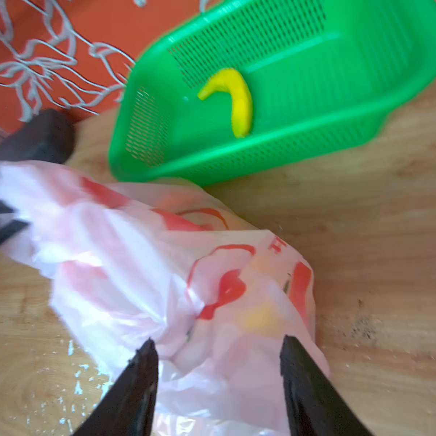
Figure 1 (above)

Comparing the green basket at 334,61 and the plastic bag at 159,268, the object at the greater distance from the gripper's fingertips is the green basket.
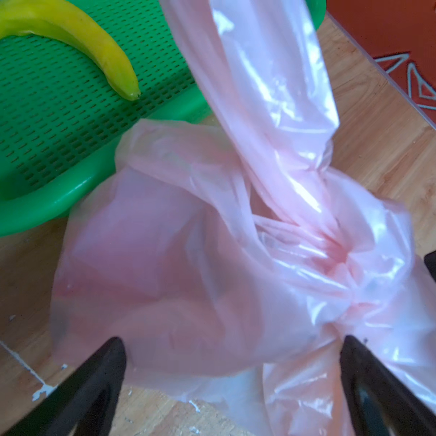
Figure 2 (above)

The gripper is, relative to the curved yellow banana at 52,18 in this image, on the right.
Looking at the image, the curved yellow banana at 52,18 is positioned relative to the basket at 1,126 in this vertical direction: up.
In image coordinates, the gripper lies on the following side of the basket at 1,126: right.
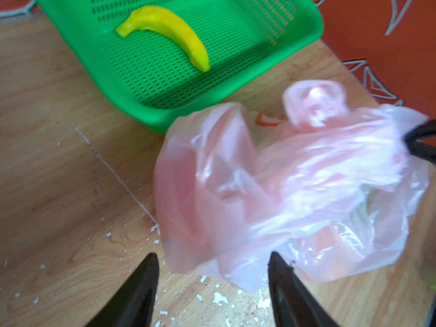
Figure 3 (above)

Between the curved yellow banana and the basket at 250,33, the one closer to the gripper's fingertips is the curved yellow banana.
